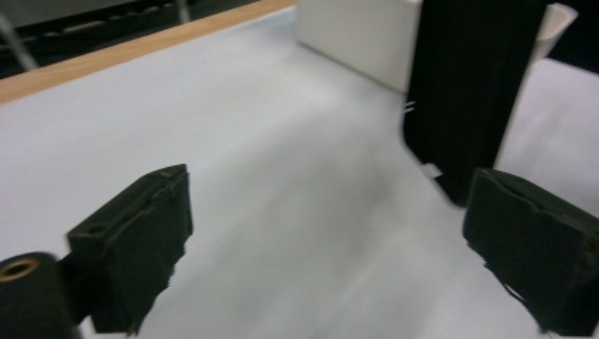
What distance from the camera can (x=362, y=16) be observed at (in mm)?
316

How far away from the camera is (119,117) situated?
29.1 cm

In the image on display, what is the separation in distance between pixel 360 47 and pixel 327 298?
0.883 ft

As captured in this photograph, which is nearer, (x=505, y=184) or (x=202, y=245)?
(x=505, y=184)

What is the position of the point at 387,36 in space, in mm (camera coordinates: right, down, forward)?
(91, -135, 308)

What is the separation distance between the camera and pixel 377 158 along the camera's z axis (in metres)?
0.270

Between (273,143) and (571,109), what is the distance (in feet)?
1.108

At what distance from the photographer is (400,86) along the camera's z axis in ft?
1.092

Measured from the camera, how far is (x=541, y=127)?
0.314 meters

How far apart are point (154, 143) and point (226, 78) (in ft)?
0.395

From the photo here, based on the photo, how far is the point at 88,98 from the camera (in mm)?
311

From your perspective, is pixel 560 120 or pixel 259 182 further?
pixel 560 120

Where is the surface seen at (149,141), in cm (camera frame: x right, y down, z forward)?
(-13.3, -2.4, 27.1)

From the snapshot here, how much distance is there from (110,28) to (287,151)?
2019 millimetres

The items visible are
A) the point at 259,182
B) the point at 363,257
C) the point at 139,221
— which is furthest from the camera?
the point at 259,182

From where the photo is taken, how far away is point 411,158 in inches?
10.70

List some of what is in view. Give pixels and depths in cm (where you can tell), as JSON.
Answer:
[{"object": "white tray", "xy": [353, 34], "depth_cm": 33.7}, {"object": "black phone case", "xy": [468, 92]}]

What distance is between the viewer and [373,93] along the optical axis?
13.33 inches
